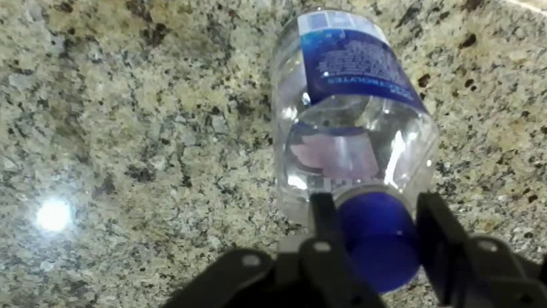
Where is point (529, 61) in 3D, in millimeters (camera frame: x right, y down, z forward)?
(165, -59, 313)

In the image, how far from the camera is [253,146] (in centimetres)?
34.2

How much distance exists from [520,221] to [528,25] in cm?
16.3

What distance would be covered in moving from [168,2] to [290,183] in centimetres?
15.1

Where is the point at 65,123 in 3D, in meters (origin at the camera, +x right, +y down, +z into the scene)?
(-0.138, -0.020, 0.330)

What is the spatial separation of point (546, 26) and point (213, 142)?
0.225 metres

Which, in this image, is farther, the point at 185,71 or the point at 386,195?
the point at 185,71

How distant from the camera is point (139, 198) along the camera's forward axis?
1.194 feet

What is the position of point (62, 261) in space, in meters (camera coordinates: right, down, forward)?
(-0.171, 0.088, 0.397)

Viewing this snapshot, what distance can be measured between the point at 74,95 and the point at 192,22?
92 mm

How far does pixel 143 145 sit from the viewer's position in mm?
340

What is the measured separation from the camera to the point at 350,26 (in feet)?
0.804

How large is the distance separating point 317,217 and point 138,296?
31.9cm

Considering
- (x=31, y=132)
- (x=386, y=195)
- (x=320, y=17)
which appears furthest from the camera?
(x=31, y=132)

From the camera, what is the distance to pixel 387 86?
196 millimetres

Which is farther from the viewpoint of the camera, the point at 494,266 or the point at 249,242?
the point at 249,242

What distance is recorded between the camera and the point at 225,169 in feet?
1.154

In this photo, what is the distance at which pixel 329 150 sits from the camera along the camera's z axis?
185 mm

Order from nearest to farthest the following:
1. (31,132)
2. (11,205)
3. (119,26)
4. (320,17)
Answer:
(320,17), (119,26), (31,132), (11,205)

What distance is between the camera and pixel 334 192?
0.588 feet

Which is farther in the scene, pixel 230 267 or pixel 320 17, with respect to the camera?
pixel 320 17

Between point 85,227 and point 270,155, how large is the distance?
0.156 m

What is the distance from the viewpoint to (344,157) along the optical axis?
0.182 meters
